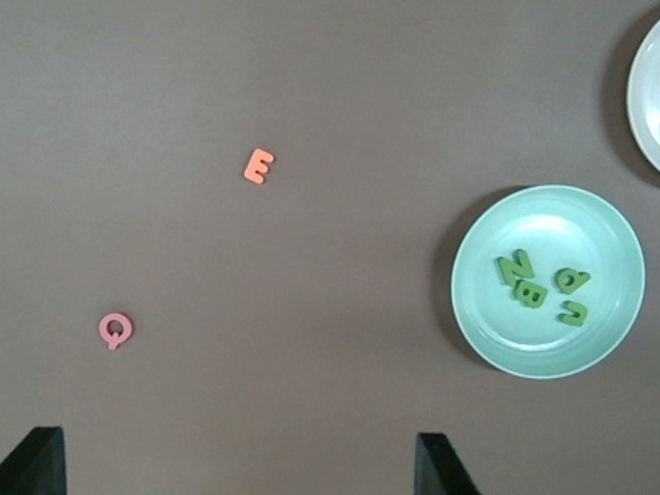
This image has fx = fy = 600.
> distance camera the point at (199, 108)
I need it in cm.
That's 58 centimeters.
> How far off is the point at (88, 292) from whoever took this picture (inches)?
It's roughly 23 inches from the lens.
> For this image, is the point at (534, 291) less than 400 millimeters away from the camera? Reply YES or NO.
NO
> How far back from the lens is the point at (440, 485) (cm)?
Somewhere near 13 centimeters.
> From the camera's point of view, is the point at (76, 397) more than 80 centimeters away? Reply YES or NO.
NO
